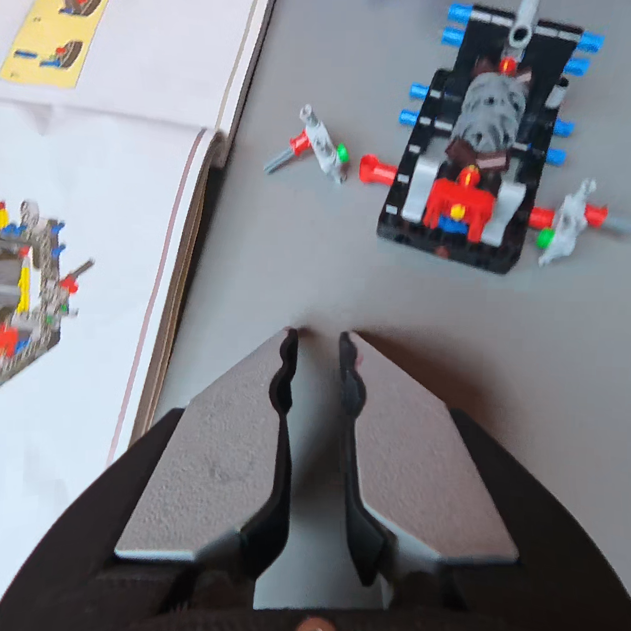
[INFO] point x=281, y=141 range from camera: 194 mm.
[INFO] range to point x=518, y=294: 159 mm.
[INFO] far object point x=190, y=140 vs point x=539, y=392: Point x=190, y=140.
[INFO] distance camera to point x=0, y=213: 172 mm.
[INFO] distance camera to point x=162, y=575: 56 mm.
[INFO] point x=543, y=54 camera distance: 161 mm.
